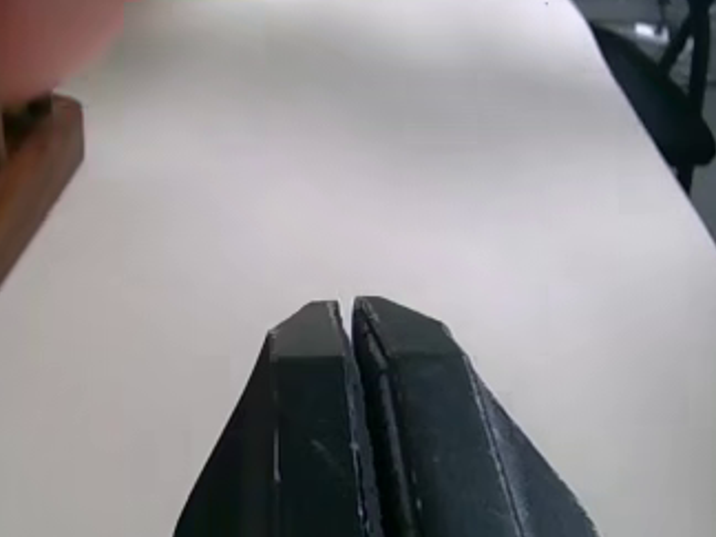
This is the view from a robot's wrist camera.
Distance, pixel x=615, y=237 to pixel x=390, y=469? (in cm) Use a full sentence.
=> The actual distance between pixel x=615, y=237 and pixel x=390, y=469 is close to 23.3 centimetres.
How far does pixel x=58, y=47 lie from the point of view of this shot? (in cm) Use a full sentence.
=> From the lens, pixel x=58, y=47 is about 23.4 centimetres away.
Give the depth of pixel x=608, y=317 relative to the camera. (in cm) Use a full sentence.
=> Relative to the camera, pixel x=608, y=317 sits at a depth of 25.1 centimetres.
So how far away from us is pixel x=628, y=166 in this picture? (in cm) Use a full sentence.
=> The depth of pixel x=628, y=166 is 32.8 centimetres.
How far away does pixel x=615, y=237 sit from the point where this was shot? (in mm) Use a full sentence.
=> Measured from the camera, pixel x=615, y=237 is 287 millimetres away.
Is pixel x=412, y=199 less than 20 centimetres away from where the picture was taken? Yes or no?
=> No
